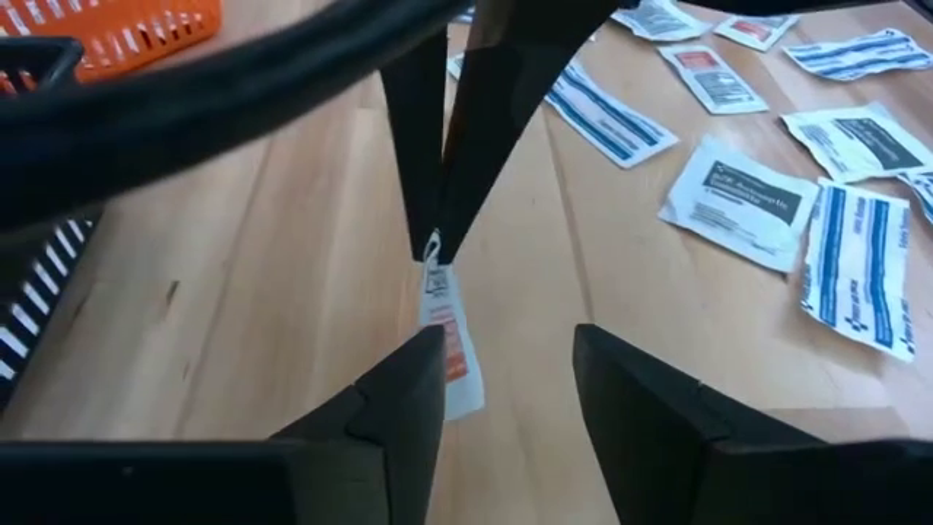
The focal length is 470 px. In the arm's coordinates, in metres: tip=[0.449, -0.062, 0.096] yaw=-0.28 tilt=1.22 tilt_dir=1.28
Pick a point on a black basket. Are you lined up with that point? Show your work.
Black basket: pixel (40, 254)
Going straight down, the gripper lands at: (504, 432)
Offset right in the image ~ -0.135 m
Offset up in the image ~ 0.034 m
Image right, in the arm's axes = (cos(yaw), sin(yaw)) = (cos(-0.28), sin(-0.28)) = (0.961, -0.276)
Image up, in the arm's axes = (-sin(yaw), cos(yaw)) = (0.276, 0.961)
Move = offset right * image right + offset up * image up = -0.135 * (0.961, -0.276) + 0.034 * (0.276, 0.961) = (-0.120, 0.070) m
Goal = tip + move = (0.449, -0.062) + (-0.120, 0.070) = (0.329, 0.008) m
Length of the move = sqrt((-0.120)**2 + 0.070**2) = 0.139 m
Lined up (within 0.02 m)? 0.139 >= 0.02, so no
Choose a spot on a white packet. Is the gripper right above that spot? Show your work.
White packet: pixel (739, 203)
Going straight down, the gripper lands at: (504, 432)
Offset right in the image ~ 0.101 m
Offset up in the image ~ 0.093 m
Image right, in the arm's axes = (cos(yaw), sin(yaw)) = (cos(-0.28), sin(-0.28)) = (0.961, -0.276)
Image up, in the arm's axes = (-sin(yaw), cos(yaw)) = (0.276, 0.961)
Move = offset right * image right + offset up * image up = 0.101 * (0.961, -0.276) + 0.093 * (0.276, 0.961) = (0.123, 0.061) m
Goal = tip + move = (0.449, -0.062) + (0.123, 0.061) = (0.572, -0.001) m
Length of the move = sqrt(0.123**2 + 0.061**2) = 0.137 m
Lined up (within 0.02 m)? 0.137 >= 0.02, so no
